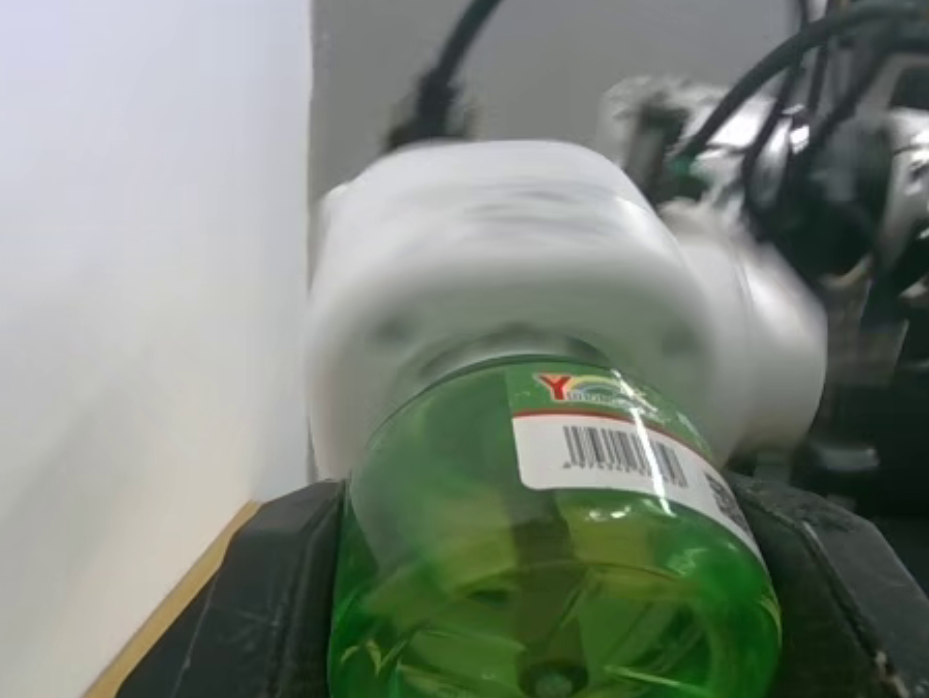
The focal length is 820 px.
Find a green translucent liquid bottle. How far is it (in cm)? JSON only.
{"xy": [557, 620], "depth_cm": 7.2}
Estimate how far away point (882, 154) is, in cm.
27.7
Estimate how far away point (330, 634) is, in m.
0.075
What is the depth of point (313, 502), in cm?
8.5
